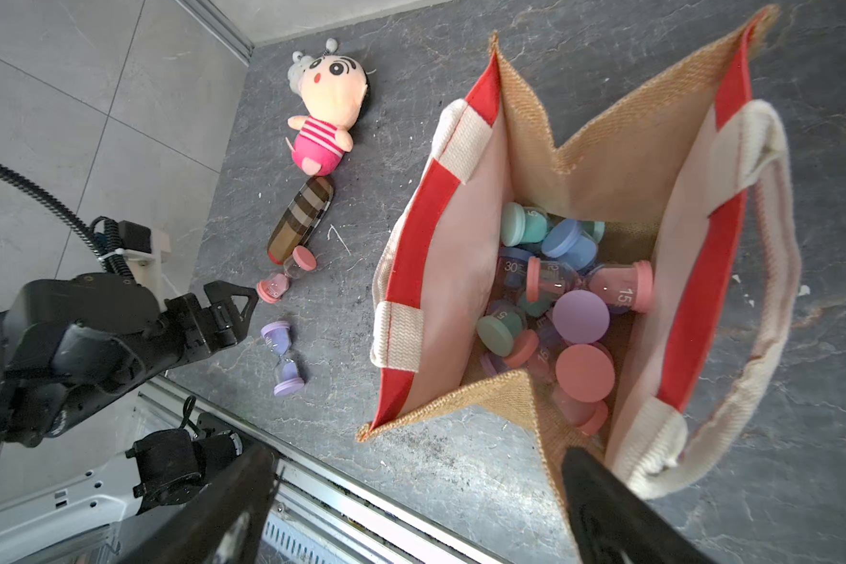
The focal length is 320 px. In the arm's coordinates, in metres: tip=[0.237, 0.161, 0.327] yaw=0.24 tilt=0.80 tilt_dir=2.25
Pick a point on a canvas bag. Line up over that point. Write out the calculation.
Canvas bag: at (666, 160)
Going straight down, the gripper lands at: (532, 388)
Gap right in the picture: about 0.115 m
Gap up in the picture: about 0.154 m
Picture right, in the arm's axes = (cos(yaw), sin(yaw)) = (cos(0.24), sin(0.24)) = (0.971, 0.238)
Picture up, in the arm's axes = (-sin(yaw), cos(yaw)) = (-0.238, 0.971)
Move = gap right * picture right + gap up * picture up = 0.115 * (0.971, 0.238) + 0.154 * (-0.238, 0.971) = (0.075, 0.177) m
Target = tip + move = (0.237, 0.161) + (0.075, 0.177) = (0.312, 0.338) m
Length of the move = sqrt(0.075^2 + 0.177^2) = 0.192 m
Already lined up (within 0.02 m)? 0.192 >= 0.02, so no
